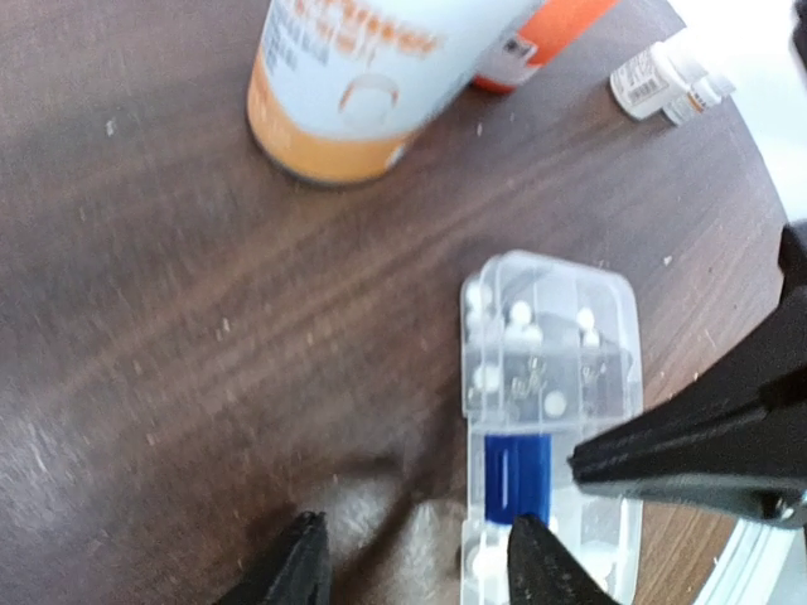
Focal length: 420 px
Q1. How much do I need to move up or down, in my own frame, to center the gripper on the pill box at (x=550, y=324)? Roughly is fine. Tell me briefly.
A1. Approximately 3 cm up.

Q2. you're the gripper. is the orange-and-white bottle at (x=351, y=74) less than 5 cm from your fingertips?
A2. Nope

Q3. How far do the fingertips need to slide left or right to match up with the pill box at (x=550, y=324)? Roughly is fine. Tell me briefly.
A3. Just about 4 cm right.

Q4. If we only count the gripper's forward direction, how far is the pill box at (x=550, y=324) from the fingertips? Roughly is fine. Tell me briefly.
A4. 6 cm more.

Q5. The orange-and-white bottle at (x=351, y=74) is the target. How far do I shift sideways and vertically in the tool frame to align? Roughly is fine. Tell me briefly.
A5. Go 1 cm left and 10 cm up.

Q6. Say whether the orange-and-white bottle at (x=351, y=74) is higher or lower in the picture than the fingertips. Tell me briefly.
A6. In the picture, the orange-and-white bottle at (x=351, y=74) appears higher than the fingertips.

